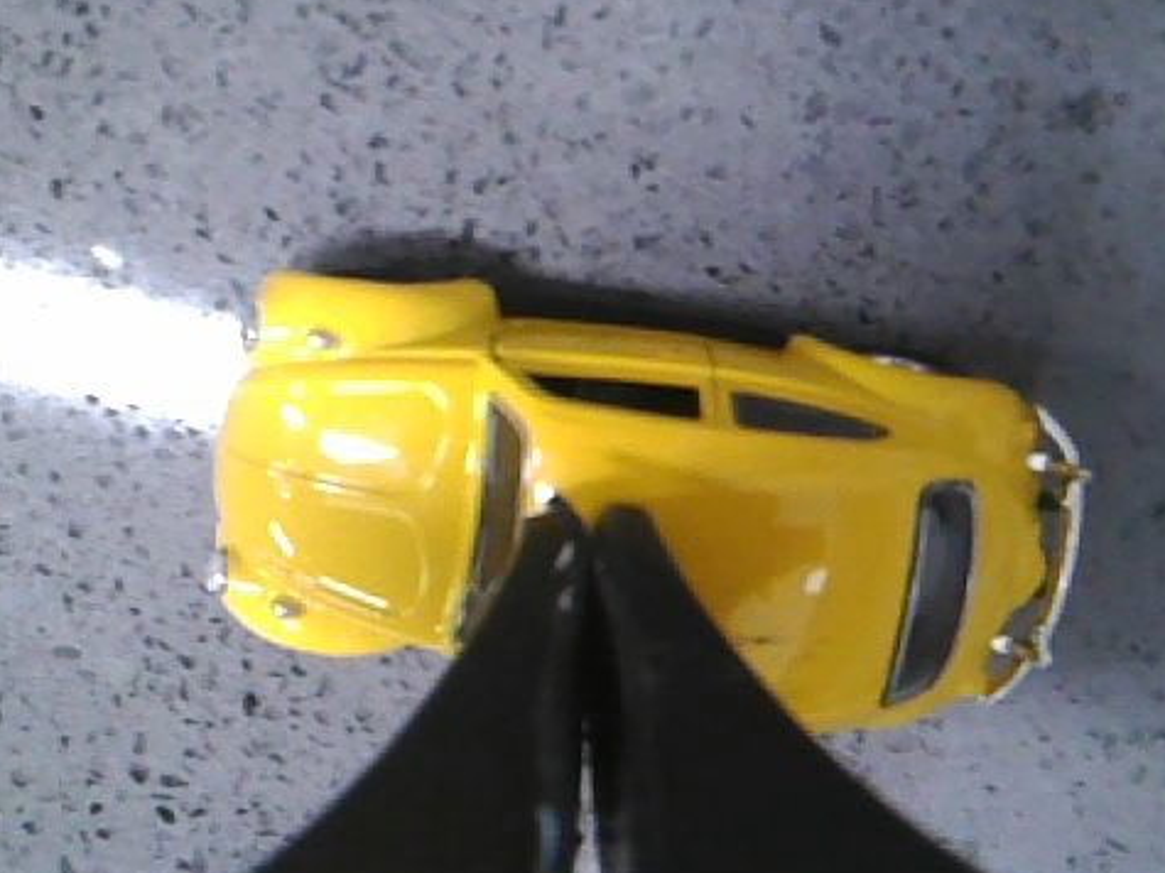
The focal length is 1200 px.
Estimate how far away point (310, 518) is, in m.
0.14
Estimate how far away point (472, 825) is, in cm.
6.8
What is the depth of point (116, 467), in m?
0.17
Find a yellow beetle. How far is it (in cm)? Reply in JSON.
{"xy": [871, 516], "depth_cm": 13.3}
